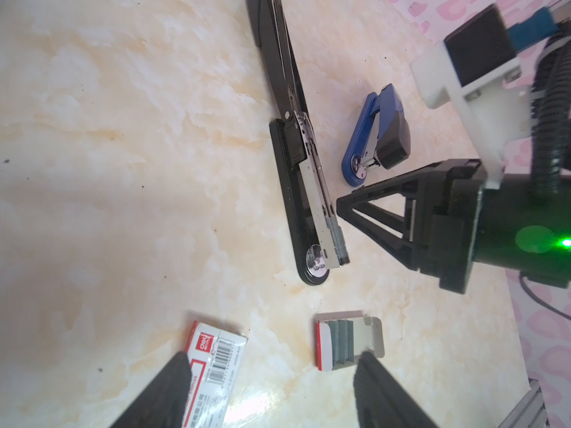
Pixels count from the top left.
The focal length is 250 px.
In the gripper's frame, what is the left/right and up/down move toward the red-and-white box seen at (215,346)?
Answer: Left: 0.036 metres / down: 0.056 metres
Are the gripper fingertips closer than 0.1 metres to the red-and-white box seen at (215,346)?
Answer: Yep
